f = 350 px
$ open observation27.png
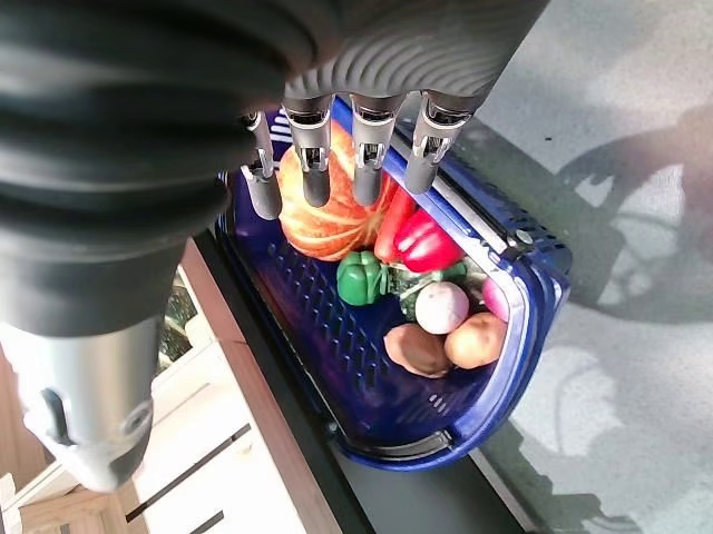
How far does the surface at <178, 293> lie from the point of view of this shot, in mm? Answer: about 450 millimetres
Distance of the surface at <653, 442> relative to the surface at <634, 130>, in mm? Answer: about 434 millimetres
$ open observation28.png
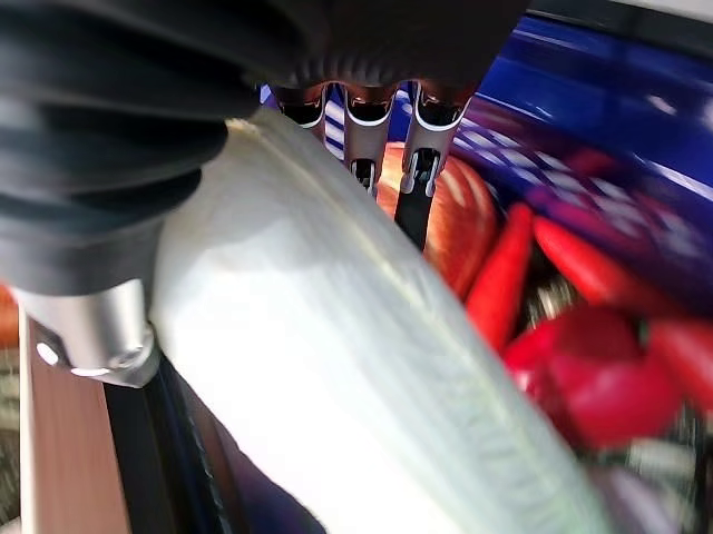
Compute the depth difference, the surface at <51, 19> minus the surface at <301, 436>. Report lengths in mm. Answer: about -46 millimetres
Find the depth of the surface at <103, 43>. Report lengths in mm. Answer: about 43 millimetres
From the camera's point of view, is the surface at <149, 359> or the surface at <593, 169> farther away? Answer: the surface at <593, 169>
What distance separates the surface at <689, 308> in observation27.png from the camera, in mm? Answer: about 451 millimetres
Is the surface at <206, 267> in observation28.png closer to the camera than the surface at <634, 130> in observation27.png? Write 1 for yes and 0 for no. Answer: 1
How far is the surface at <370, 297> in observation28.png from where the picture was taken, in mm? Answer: about 84 millimetres
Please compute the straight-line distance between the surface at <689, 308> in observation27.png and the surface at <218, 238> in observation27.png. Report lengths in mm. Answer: about 642 millimetres
